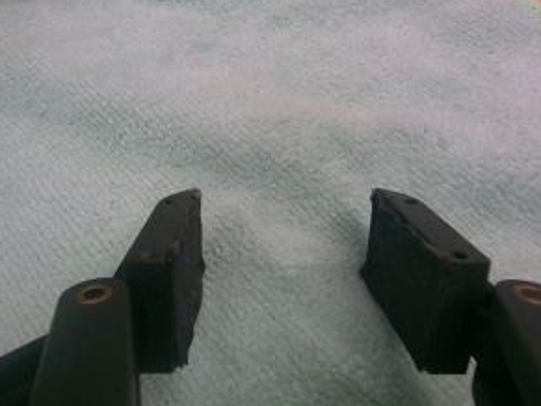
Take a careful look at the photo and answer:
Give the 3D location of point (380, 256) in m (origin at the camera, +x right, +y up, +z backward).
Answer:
(0.023, -0.011, -0.087)

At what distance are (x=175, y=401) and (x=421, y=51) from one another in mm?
136

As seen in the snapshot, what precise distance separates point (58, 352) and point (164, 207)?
1.48 inches

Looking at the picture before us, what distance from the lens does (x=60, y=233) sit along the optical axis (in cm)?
9.4

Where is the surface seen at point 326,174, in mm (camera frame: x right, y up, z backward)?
(14, 7, -104)

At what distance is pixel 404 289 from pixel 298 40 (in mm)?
105

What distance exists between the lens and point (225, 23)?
0.154 m

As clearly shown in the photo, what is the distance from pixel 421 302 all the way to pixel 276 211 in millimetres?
40

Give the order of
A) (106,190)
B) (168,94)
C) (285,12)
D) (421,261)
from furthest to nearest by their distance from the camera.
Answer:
(285,12), (168,94), (106,190), (421,261)

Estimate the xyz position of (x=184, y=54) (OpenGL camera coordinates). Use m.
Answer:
(-0.030, 0.052, -0.141)

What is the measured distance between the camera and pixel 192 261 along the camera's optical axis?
0.263 ft

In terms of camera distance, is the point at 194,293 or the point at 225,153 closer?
the point at 194,293

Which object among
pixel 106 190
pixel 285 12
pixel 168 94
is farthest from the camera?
pixel 285 12

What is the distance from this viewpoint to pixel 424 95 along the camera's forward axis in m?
0.132

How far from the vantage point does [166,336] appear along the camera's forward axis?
6.8 centimetres

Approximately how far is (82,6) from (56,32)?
2.1 cm

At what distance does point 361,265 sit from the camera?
3.69 inches

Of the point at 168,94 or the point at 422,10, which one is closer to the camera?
the point at 168,94

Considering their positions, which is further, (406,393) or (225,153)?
(225,153)

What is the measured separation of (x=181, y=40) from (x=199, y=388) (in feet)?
0.392

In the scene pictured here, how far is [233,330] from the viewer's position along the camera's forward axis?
0.276ft

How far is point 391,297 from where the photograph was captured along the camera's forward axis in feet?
0.272

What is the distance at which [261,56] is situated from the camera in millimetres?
143
